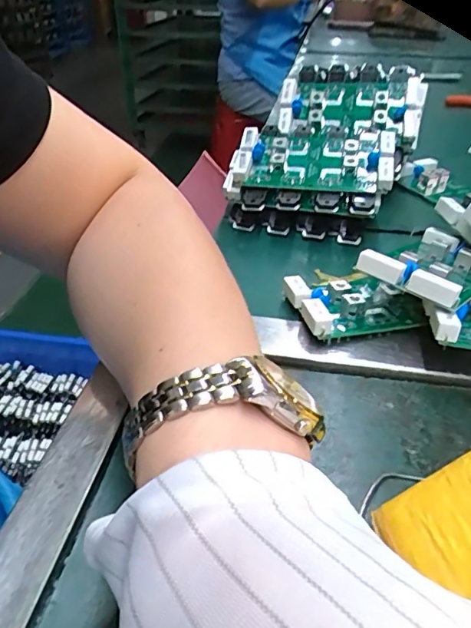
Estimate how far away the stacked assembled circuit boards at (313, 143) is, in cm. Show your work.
Edges: (234, 151), (414, 151)
True size ≈ 14.0 cm
Size in the image = 414 − 234 = 180 px
Focal length ≈ 500 px
Depth = focal length × true size ÷ size in the image = 500 × 14.0 ÷ 180 = 38.9 cm
